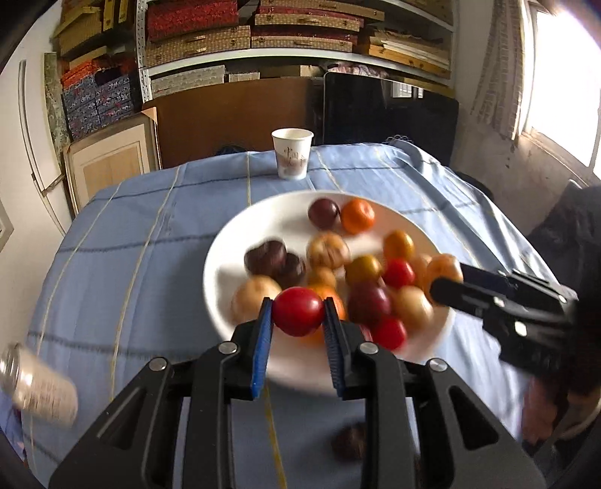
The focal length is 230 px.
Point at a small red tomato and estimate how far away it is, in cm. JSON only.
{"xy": [297, 311], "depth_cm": 11.0}
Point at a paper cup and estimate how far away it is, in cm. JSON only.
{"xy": [291, 143], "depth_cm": 36.0}
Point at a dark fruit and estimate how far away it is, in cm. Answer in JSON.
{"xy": [324, 211], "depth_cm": 28.3}
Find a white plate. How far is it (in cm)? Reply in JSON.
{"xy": [299, 365], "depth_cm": 16.6}
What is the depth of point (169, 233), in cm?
30.1
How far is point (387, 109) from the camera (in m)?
1.042
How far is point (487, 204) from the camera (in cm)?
35.9
